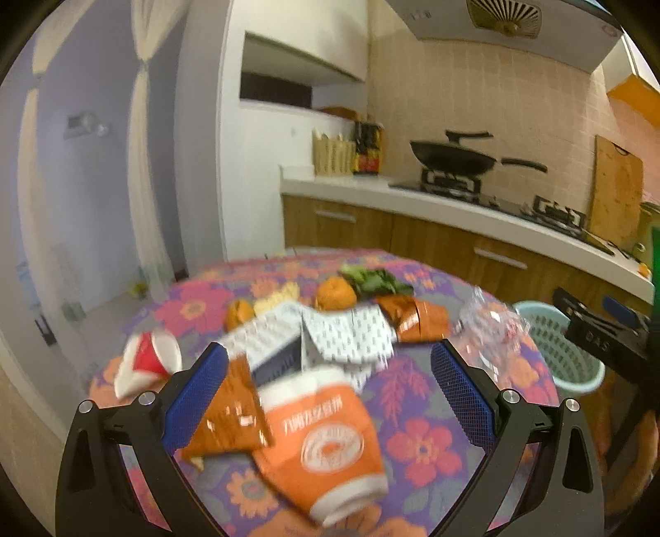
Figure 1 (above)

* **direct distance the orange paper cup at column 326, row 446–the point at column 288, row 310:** 159 millimetres
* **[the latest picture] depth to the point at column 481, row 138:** 632 millimetres
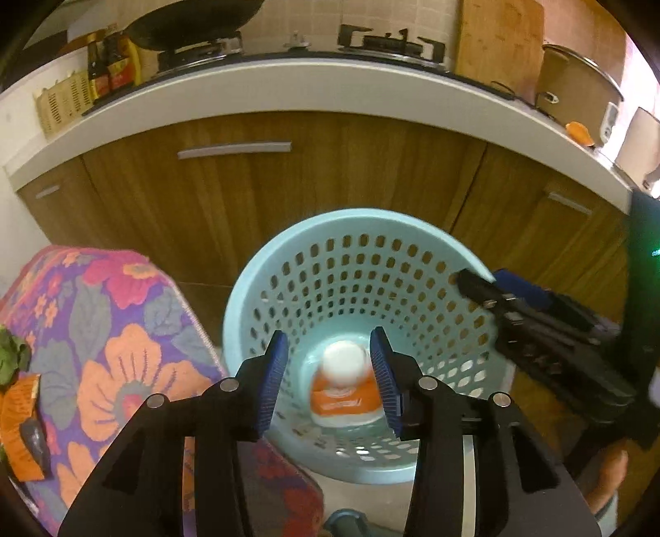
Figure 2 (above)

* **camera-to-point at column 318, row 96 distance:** 197 millimetres
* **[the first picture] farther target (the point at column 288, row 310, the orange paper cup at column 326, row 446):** the point at column 288, row 310
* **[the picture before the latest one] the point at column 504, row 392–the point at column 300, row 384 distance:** 157 millimetres
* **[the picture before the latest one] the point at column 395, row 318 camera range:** 306 millimetres
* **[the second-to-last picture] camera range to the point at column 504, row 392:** 62 millimetres
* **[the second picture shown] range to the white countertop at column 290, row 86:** 189 millimetres
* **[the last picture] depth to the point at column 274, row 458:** 120 millimetres
